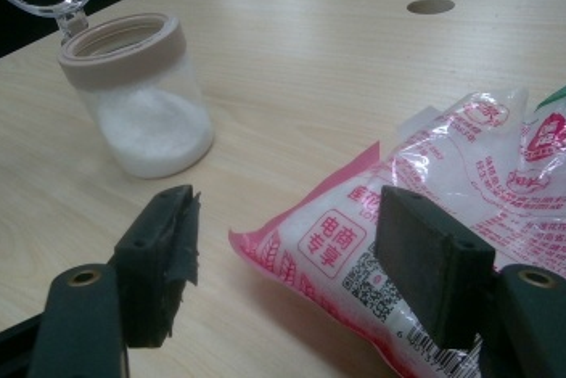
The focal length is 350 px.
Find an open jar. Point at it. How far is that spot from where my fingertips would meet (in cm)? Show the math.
Where the fingertips would meet: at (280, 212), depth ≈ 11.2 cm
Open jar: at (139, 95), depth ≈ 20.8 cm
Forward = object depth - fingertip depth = 20.8 - 11.2 = 9.6 cm
Right of the fingertips ≈ -7.7 cm
Down from the fingertips ≈ -6.2 cm
Distance = √(forward² + right² + down²) = √(9.6² + (-7.7)² + (-6.2)²) = 13.8 cm
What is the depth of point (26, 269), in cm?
21.6
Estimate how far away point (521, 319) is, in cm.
5.5
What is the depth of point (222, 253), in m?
0.198
